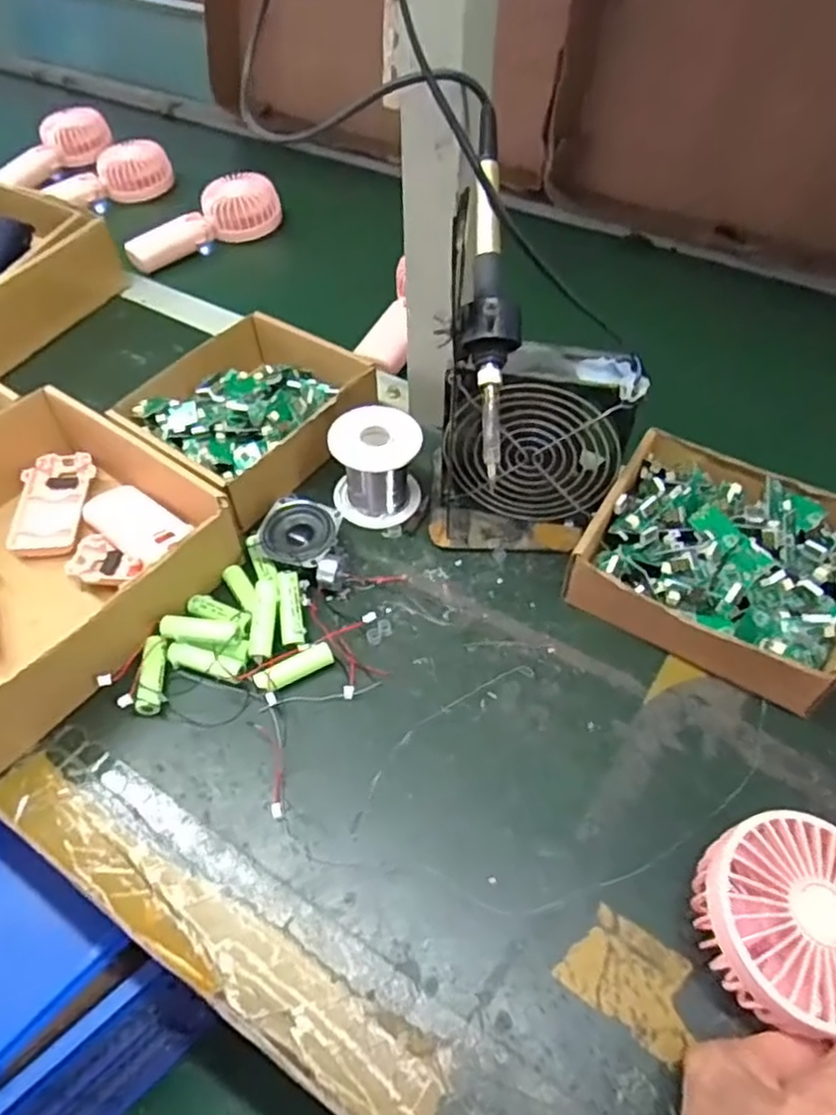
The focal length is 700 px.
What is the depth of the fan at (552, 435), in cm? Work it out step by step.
Edge pixels: (446, 386), (650, 386)
Actual size ≈ 14.0 cm
Apparent size = 650 - 446 = 204 px
Distance from the camera = focal length · actual size / apparent size = 700 · 14.0 / 204 = 48.0 cm
